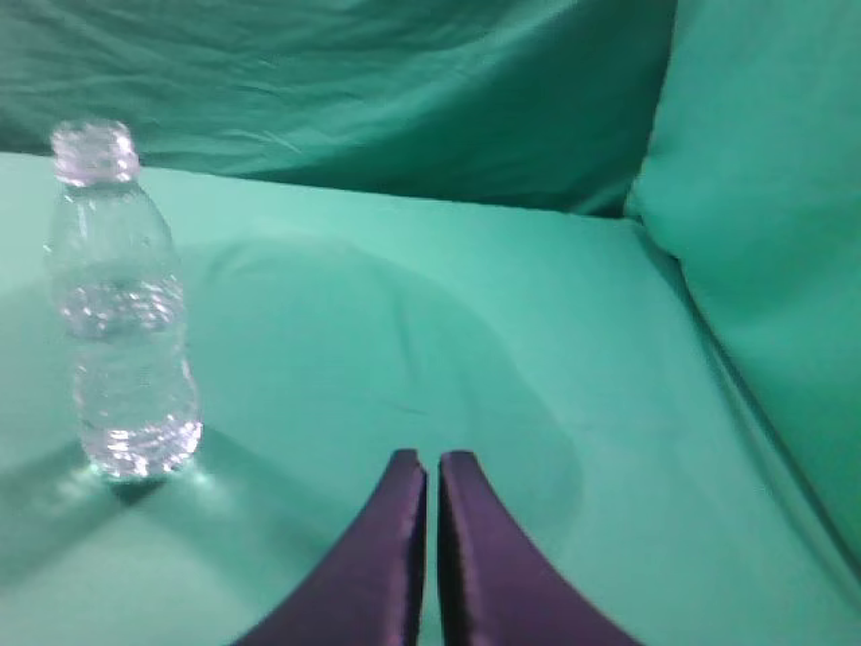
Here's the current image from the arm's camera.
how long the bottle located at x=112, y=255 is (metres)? 0.175 m
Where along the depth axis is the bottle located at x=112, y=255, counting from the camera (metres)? 0.284 m
